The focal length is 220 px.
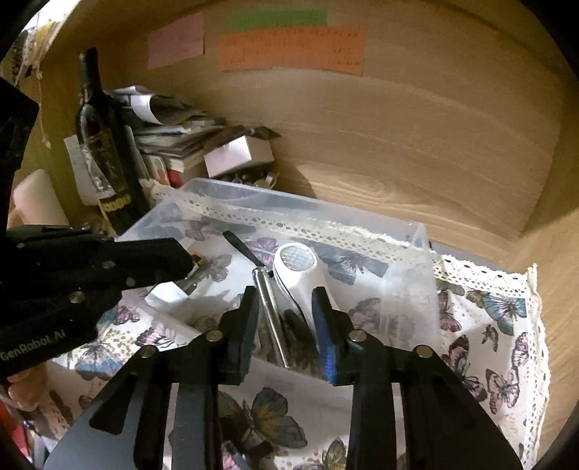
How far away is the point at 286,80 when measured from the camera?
0.242m

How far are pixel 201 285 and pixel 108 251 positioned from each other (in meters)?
0.132

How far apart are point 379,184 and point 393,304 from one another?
0.169 metres

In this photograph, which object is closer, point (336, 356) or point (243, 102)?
point (336, 356)

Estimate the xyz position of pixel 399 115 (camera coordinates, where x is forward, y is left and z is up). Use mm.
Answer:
(218, -142, 153)

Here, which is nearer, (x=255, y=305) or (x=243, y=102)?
(x=255, y=305)

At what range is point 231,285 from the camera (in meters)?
0.220

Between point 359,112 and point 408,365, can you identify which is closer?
point 408,365

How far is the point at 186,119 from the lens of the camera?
0.926ft

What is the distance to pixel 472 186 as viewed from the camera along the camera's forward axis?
221 millimetres

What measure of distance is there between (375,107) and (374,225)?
0.152 m

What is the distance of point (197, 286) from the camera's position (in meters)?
0.216

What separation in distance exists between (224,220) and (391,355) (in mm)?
254

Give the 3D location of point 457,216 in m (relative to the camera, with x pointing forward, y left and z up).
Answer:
(0.258, -0.256, 0.034)

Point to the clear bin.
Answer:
(415, 231)

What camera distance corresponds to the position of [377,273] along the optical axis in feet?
0.773

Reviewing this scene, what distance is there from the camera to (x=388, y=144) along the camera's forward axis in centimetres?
24.8

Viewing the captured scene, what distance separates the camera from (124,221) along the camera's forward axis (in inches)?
10.55
